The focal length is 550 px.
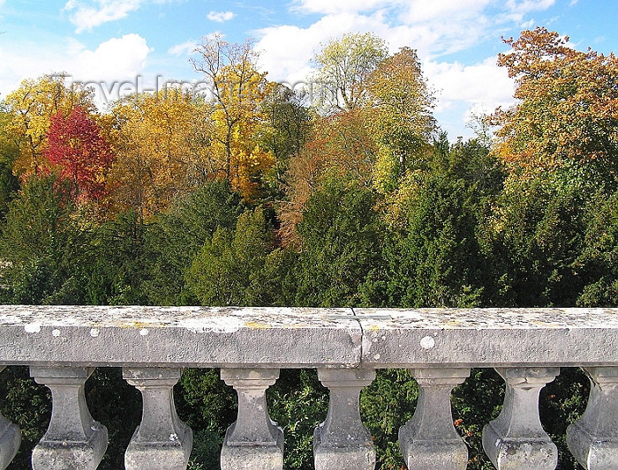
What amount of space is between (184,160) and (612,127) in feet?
58.1

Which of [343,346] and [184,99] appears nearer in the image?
[343,346]

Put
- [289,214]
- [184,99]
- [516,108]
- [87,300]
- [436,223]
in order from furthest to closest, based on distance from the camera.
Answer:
[184,99]
[289,214]
[516,108]
[87,300]
[436,223]

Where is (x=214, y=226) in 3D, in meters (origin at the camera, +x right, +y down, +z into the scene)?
(-2.90, -0.27, 16.78)

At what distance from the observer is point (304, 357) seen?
5.33 ft

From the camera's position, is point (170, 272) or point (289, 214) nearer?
point (170, 272)

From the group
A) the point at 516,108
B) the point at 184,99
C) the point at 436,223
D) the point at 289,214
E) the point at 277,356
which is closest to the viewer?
the point at 277,356

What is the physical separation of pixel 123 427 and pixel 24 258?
821 cm

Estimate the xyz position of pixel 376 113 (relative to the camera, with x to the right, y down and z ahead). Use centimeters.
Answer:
(279, -503, 2267)

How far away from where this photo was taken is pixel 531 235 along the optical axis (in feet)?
41.7

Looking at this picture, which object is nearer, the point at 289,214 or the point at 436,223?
the point at 436,223

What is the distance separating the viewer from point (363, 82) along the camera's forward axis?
30531 mm

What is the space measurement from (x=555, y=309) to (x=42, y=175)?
2431 centimetres

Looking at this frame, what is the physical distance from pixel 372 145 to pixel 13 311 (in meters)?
23.3

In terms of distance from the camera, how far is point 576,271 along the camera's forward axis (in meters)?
12.7

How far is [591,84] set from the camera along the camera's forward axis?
16234 mm

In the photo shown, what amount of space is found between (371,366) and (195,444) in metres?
9.31

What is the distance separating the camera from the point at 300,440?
10.4 meters

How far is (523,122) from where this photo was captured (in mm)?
17766

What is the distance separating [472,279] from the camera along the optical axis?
1064cm

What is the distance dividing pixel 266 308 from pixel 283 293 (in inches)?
440

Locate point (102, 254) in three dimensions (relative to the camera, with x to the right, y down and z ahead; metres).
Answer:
(-6.67, 0.63, 17.80)

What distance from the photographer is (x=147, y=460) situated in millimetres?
1682
